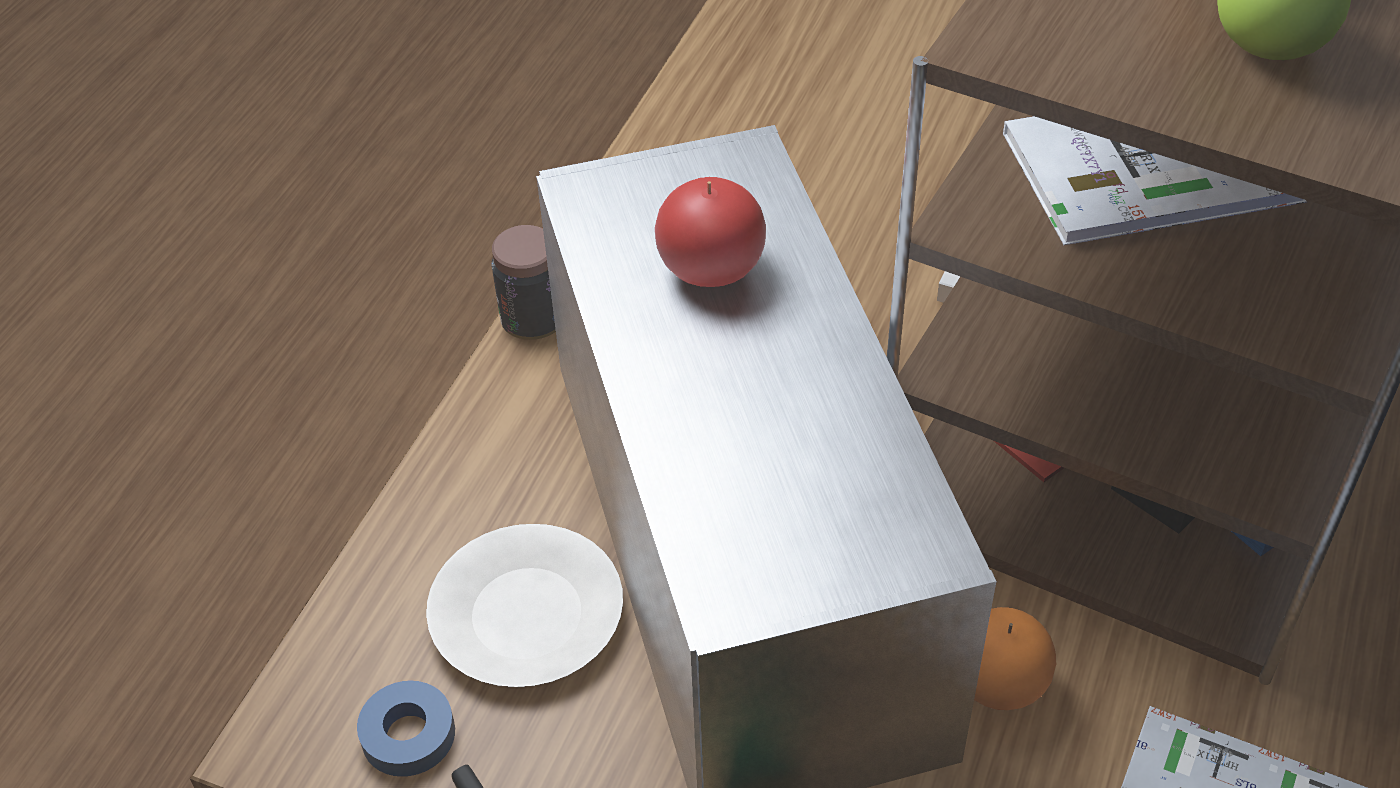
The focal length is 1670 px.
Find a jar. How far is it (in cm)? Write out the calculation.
Location: (523, 282)
Edge pixels: (514, 227), (528, 339)
Size in the image = sqrt((528 - 514)**2 + (339 - 227)**2) = 113 px
Real size ~ 10.2 cm
Distance from the camera = focal length * real size / size in the image = 1670 * 10.2 / 113 = 150.7 cm
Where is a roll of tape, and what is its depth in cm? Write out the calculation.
Location: (412, 749)
Edge pixels: (361, 743), (451, 713)
Size in the image = sqrt((451 - 361)**2 + (743 - 713)**2) = 95 px
Real size ~ 6.8 cm
Distance from the camera = focal length * real size / size in the image = 1670 * 6.8 / 95 = 119.5 cm
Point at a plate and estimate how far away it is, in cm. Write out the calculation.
Location: (524, 605)
Edge pixels: (427, 605), (621, 605)
Size in the image = 621 - 427 = 194 px
Real size ~ 15.1 cm
Distance from the camera = focal length * real size / size in the image = 1670 * 15.1 / 194 = 130.0 cm
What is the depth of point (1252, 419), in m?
1.22
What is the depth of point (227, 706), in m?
1.97
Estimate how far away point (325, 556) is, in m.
2.11
